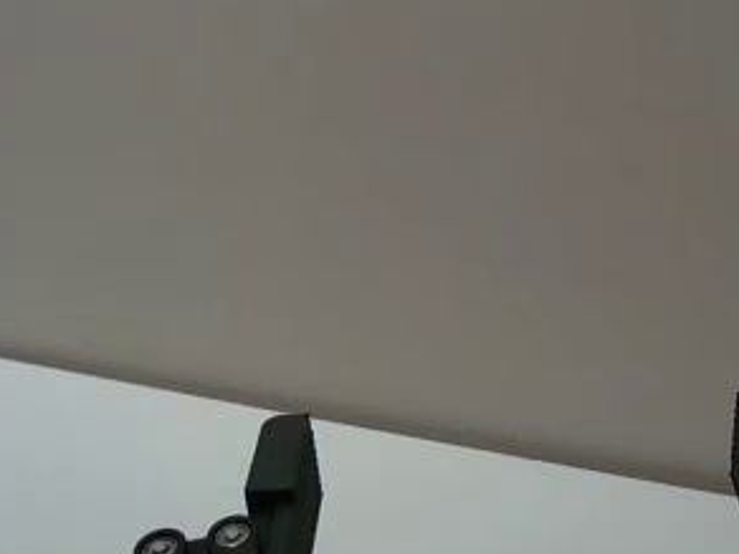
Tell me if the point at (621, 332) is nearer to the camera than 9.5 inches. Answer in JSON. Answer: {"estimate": false}
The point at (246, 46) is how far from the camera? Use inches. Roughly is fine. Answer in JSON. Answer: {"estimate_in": 17}
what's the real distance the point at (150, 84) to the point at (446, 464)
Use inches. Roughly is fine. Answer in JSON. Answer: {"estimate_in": 8}
